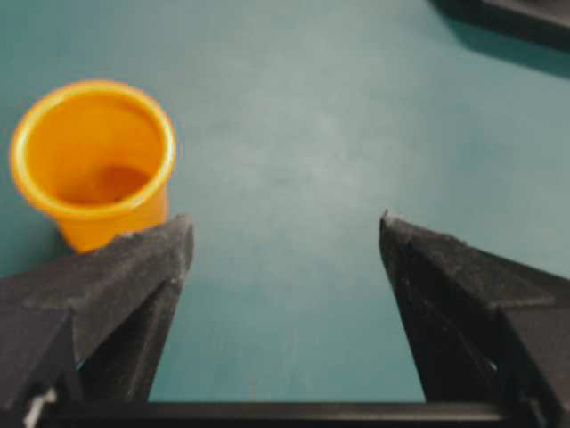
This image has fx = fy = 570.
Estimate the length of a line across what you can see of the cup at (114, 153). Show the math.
Physical span: about 6.4 cm
Edges: (20, 191), (173, 130)
Apparent span = sqrt((173 - 20)^2 + (191 - 130)^2) = 165 px
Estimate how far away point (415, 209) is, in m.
0.30
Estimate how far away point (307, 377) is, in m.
0.25
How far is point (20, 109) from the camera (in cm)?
29.9
